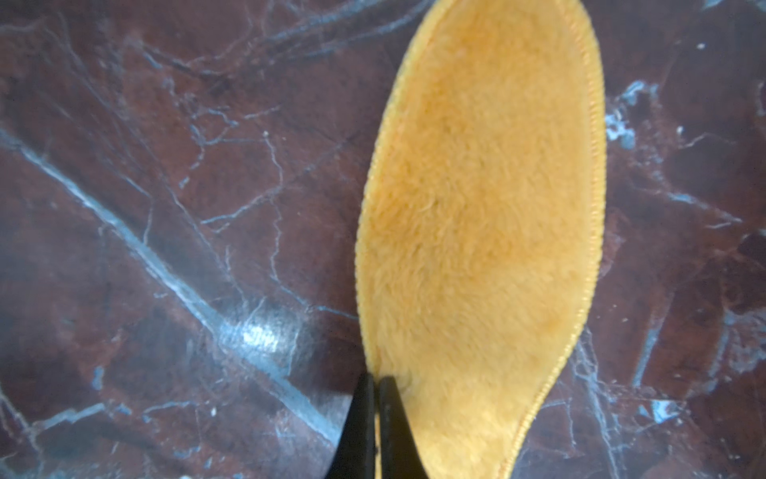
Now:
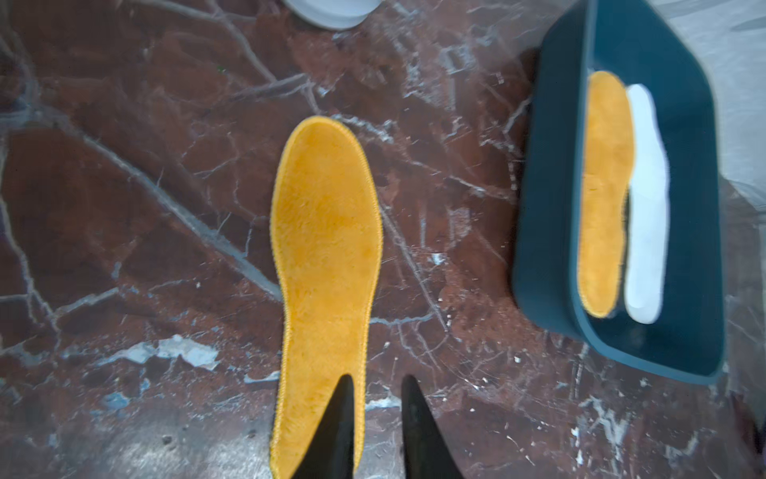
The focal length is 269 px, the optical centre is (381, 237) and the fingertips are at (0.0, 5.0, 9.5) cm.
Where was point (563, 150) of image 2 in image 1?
out of view
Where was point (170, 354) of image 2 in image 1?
out of view
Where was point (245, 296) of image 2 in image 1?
[285, 437]
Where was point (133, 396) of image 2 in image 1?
out of view
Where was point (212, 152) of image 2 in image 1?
[234, 177]
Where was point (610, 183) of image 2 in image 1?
out of view
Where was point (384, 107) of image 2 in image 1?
[633, 40]
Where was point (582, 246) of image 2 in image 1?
out of view
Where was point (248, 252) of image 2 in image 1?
[291, 369]
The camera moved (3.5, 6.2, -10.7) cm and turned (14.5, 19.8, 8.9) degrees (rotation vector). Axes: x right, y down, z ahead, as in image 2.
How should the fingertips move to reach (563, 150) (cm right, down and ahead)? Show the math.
Match in image 1: out of view, so can't triangulate
Depth by eye ≈ 22.3 cm
Right of the camera ≈ 15.2 cm
Down from the camera ≈ -6.8 cm
From the fingertips = (right, down, depth) − fingertips = (15.2, -6.8, 22.3) − (0.0, 5.0, 9.5) = (15.2, -11.8, 12.8) cm
Between the fingers? no
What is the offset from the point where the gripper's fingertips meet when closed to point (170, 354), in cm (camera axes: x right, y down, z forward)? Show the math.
Match in image 1: out of view, so can't triangulate
Depth by eye ≈ 15.2 cm
Right of the camera ≈ -11.9 cm
Down from the camera ≈ 6.2 cm
From the fingertips = (right, down, depth) − fingertips = (-11.9, 6.2, 15.2) − (0.0, 5.0, 9.5) = (-11.9, 1.2, 5.7) cm
Between the fingers? no
